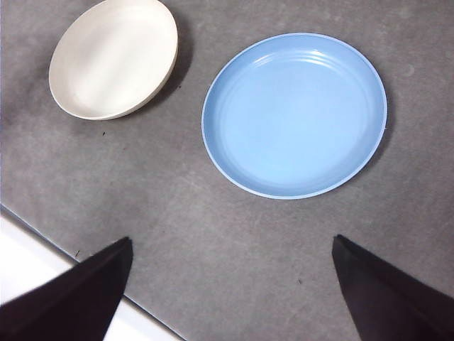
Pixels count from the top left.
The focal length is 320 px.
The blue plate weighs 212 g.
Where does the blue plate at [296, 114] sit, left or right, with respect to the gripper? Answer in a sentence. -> Pretty sure it's right.
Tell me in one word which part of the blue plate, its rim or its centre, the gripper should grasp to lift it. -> rim
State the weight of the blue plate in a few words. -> 212 g
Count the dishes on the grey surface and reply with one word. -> two
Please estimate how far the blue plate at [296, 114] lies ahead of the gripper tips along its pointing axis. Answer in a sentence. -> The blue plate at [296, 114] is 26.3 centimeters ahead.
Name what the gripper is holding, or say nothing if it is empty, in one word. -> nothing
